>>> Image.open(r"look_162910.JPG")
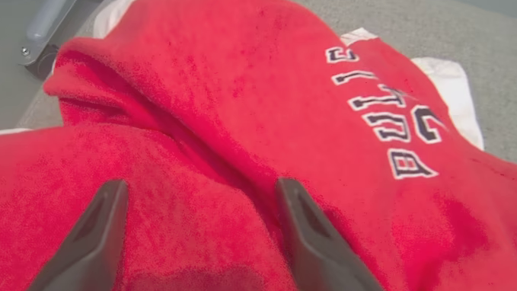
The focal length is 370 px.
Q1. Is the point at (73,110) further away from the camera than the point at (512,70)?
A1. no

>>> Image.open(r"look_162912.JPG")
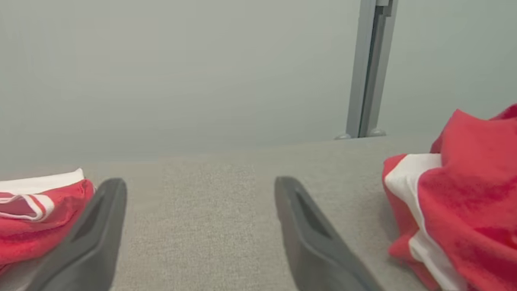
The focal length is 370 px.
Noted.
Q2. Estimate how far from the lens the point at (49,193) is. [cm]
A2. 27.6

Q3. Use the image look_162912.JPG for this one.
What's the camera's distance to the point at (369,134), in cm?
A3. 83.5

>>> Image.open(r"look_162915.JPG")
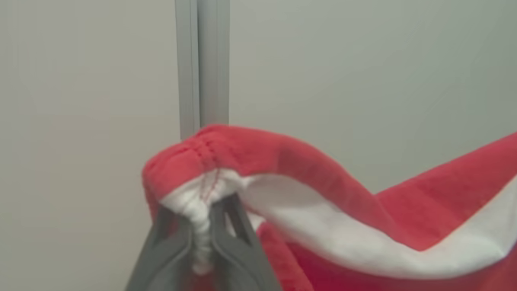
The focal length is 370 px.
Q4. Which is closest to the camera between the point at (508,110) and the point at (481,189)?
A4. point at (481,189)

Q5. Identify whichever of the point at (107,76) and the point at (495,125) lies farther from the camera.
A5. point at (495,125)

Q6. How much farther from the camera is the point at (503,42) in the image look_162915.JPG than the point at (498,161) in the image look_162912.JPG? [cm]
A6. 62.3

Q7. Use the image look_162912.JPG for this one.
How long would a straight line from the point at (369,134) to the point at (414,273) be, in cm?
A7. 58.6

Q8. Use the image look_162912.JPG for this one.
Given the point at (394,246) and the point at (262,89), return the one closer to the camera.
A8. point at (394,246)

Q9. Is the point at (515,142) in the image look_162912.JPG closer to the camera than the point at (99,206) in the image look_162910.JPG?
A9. no

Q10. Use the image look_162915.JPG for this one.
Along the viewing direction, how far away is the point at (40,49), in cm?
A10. 31.3

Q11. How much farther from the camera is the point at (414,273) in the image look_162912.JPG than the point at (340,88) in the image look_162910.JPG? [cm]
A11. 12.8

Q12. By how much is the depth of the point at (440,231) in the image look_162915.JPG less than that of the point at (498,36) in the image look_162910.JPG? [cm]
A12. 10.1

